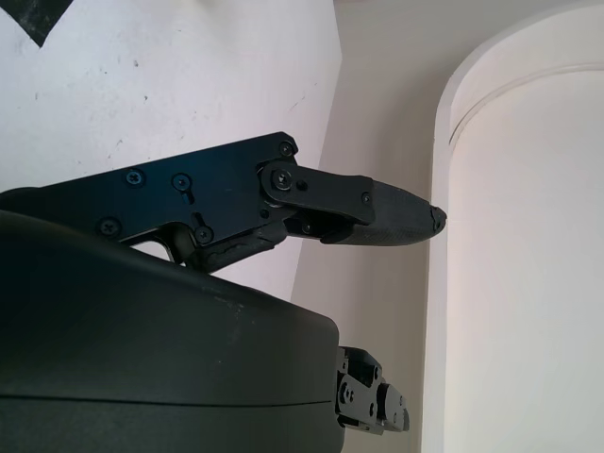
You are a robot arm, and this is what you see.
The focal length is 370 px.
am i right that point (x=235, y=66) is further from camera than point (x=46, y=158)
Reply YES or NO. YES
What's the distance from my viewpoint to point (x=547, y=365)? 23.1 in
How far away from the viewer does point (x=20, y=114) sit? 7.9 in
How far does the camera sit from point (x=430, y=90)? 31.5 in
